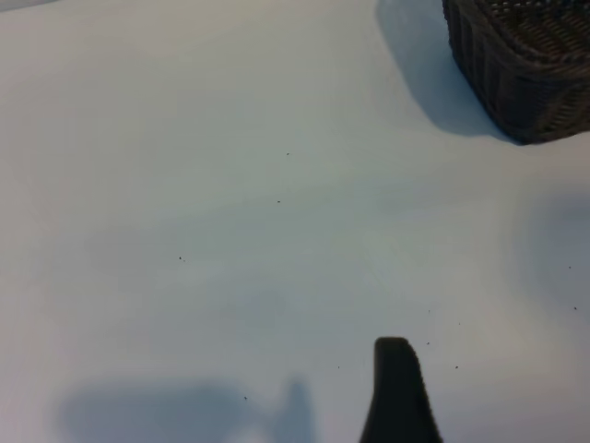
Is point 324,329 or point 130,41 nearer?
point 324,329

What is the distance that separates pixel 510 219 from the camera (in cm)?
36.1

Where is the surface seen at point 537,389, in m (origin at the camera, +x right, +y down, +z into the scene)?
(0.149, 0.113, 0.302)

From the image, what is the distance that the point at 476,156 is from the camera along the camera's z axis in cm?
38.9

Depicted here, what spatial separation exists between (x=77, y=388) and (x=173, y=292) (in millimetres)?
85

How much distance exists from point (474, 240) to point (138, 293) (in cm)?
24.8

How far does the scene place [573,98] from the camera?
34.3 centimetres

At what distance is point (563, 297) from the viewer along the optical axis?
0.330 metres

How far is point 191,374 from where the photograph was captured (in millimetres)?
316

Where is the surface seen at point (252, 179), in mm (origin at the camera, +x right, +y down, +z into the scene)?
(-40, -24, 388)

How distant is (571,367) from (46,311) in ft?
1.169

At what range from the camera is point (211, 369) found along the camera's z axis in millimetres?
317

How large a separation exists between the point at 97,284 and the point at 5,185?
12.5cm

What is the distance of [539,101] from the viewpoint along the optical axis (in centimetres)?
34.2

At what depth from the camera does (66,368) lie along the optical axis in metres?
0.322

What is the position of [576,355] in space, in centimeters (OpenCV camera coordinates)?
(17.8, 9.5, 31.1)

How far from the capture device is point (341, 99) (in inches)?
16.66

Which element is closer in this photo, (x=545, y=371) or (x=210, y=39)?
(x=545, y=371)

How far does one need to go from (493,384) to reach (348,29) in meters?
0.336

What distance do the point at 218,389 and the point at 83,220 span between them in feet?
0.566
